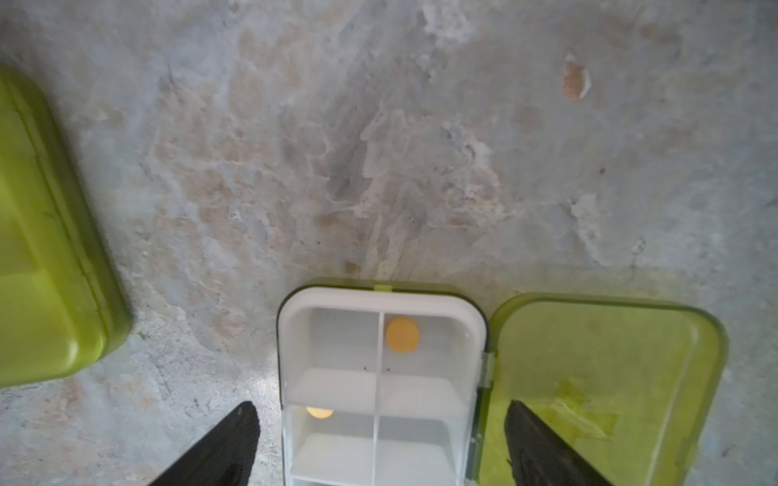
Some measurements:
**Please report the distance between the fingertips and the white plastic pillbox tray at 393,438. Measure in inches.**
The gap from the gripper tips to the white plastic pillbox tray at 393,438 is around 1.1 in.

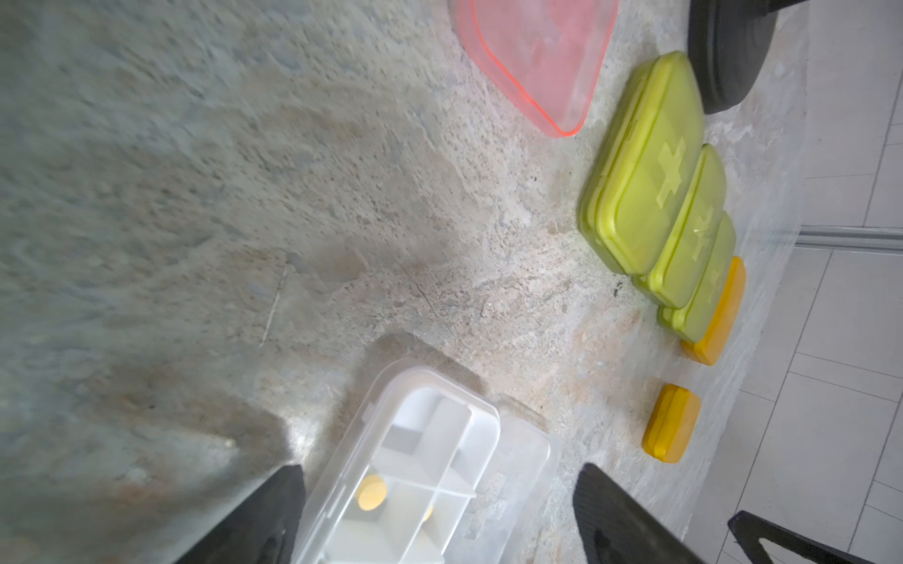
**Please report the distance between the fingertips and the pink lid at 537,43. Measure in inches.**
The gap from the gripper tips to the pink lid at 537,43 is around 5.9 in.

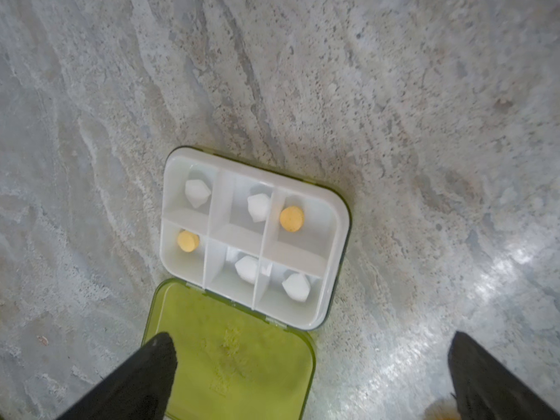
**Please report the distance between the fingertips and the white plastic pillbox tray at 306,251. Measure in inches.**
The gap from the gripper tips to the white plastic pillbox tray at 306,251 is around 2.1 in.

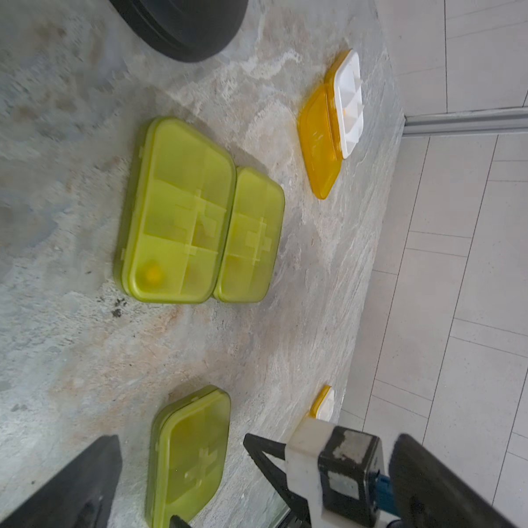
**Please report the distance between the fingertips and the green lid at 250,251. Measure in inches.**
The gap from the gripper tips to the green lid at 250,251 is around 5.8 in.

